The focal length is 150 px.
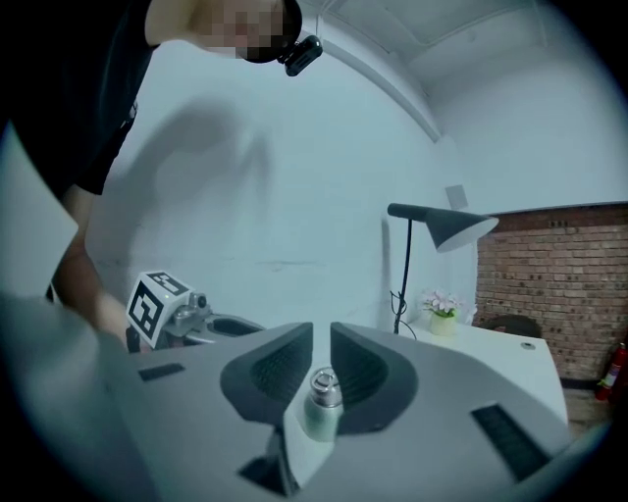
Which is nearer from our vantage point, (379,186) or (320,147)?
(320,147)

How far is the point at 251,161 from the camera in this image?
0.30m

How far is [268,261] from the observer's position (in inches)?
12.37

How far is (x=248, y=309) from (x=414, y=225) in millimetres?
749

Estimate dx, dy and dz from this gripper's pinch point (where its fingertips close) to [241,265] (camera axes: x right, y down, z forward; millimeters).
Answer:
(-150, -19, 180)

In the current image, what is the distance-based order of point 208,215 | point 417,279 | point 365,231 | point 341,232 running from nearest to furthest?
point 208,215 → point 341,232 → point 365,231 → point 417,279

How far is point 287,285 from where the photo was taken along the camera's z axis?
33.2 centimetres

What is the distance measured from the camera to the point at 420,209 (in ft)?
1.17

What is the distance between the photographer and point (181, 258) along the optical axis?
22.7 cm

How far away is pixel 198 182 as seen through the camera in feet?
0.80

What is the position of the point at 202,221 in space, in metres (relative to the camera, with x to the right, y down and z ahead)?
(-0.229, -0.056, 0.250)

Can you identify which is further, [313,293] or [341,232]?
[341,232]

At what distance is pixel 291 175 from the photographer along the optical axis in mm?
347

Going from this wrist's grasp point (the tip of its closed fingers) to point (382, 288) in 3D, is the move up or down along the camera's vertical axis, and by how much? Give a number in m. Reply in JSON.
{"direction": "down", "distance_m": 0.090}

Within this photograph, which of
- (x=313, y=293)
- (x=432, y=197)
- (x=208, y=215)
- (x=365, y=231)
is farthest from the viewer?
(x=432, y=197)

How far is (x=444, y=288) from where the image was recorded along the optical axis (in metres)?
0.88

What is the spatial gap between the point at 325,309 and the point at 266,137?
47.5cm

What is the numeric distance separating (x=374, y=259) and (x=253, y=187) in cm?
41.5

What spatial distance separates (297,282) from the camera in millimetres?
345

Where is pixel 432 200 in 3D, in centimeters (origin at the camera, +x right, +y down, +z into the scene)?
(74.0, -31.4, 79.5)

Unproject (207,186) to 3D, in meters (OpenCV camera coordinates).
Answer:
(-0.229, -0.130, 0.254)

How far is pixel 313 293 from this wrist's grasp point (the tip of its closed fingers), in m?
0.27

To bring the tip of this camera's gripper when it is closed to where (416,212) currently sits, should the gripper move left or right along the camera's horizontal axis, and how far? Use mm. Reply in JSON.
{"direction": "right", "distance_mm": 287}

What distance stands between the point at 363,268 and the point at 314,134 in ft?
1.45

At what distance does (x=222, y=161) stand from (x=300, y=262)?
296mm

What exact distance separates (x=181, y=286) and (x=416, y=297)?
85.6cm
